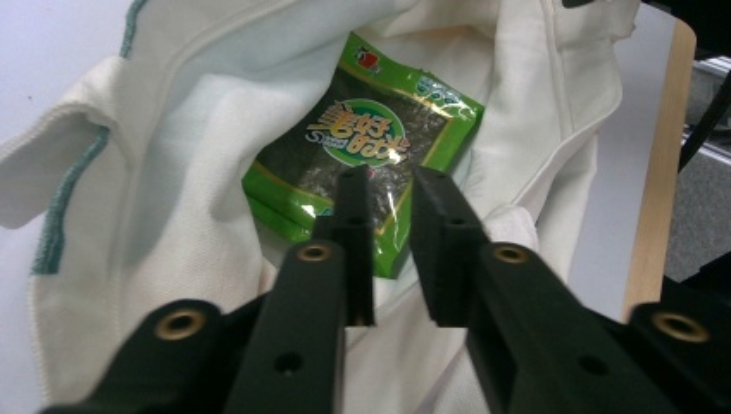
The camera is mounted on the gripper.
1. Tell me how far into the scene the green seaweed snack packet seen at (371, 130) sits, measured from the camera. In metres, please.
approximately 0.223 m
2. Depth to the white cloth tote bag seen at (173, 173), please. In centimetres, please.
approximately 12.3 cm
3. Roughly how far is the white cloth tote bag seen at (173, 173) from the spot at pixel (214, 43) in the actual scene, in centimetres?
approximately 6.4 cm
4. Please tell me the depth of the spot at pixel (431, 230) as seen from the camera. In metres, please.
approximately 0.089 m
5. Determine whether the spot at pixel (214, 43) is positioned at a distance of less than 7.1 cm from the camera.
no
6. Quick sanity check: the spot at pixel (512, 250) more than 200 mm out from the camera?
no
